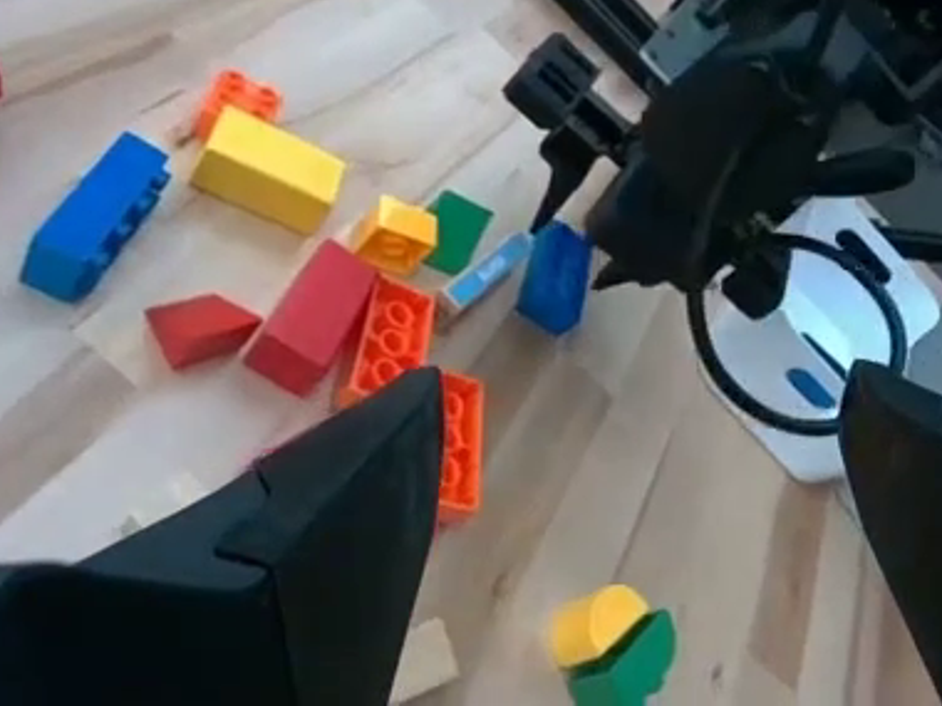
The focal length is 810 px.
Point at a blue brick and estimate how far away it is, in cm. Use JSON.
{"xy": [92, 224], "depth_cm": 29.9}
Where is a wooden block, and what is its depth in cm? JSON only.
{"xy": [264, 169], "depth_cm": 36.5}
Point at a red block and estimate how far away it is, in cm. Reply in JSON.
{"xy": [313, 323], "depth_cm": 33.9}
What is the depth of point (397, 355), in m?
0.367
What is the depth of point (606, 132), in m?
0.404
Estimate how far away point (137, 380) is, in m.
0.312
